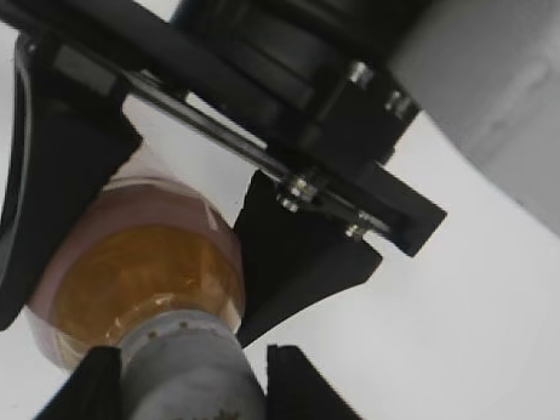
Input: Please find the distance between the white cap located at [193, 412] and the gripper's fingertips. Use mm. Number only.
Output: 7
